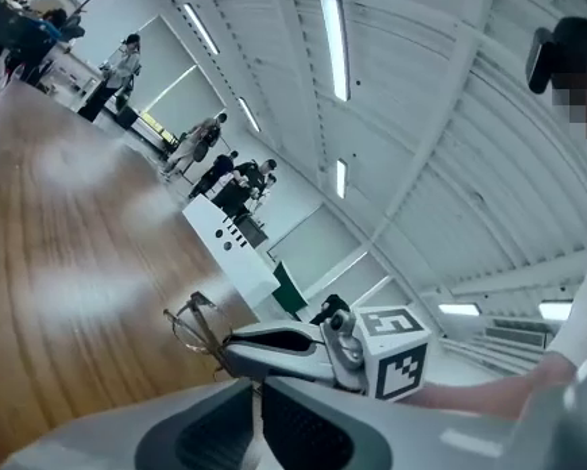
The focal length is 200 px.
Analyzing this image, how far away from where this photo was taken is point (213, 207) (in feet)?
7.676

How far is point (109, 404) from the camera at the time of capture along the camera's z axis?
3.44 inches

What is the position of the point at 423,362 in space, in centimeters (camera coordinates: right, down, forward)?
(12.4, 10.9, 15.5)

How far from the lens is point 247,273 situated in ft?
6.801

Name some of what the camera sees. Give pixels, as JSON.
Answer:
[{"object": "glasses", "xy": [192, 326]}]

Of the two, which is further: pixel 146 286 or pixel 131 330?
pixel 146 286

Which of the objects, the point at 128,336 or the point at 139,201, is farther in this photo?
the point at 139,201

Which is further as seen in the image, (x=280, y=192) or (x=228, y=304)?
(x=280, y=192)

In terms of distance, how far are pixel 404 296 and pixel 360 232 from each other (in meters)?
1.720

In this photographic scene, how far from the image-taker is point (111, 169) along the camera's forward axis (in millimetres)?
390

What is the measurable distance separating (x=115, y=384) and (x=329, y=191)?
494.3 cm

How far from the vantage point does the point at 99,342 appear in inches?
4.74

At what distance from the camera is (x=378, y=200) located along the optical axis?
3.848 metres

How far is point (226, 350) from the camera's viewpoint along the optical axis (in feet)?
0.517

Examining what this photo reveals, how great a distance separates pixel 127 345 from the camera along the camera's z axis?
0.148 metres

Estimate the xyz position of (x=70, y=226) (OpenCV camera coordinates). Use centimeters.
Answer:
(-28.9, -2.8, 17.7)

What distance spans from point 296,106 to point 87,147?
3.977 m

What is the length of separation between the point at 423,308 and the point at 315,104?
4.528m
